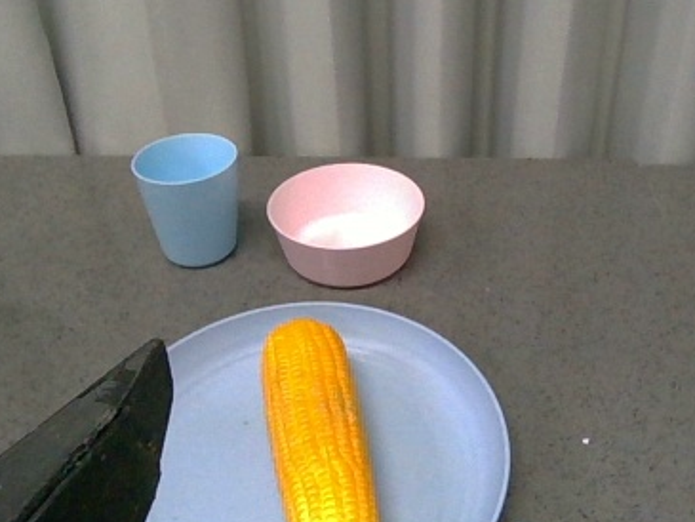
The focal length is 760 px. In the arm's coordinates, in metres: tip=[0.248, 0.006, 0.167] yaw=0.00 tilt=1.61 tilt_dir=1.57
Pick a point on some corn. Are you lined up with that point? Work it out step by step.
Corn: pixel (317, 446)
Spot straight below the gripper: below the image
Gap right in the image ≈ -0.055 m
Gap up in the image ≈ 0.196 m
Image right, in the arm's axes = (cos(yaw), sin(yaw)) = (cos(0.00), sin(0.00)) = (1.000, 0.000)
Image up, in the arm's axes = (-sin(yaw), cos(yaw)) = (0.000, 1.000)
Move = gap right · image right + gap up · image up = -0.055 · (1.000, 0.000) + 0.196 · (0.000, 1.000) = (-0.055, 0.196) m
Target = tip + move = (0.248, 0.006) + (-0.055, 0.196) = (0.193, 0.202) m
Length of the move = √((-0.055)² + 0.196²) = 0.204 m
Lined up (within 0.02 m)? 0.204 ≥ 0.02, so no
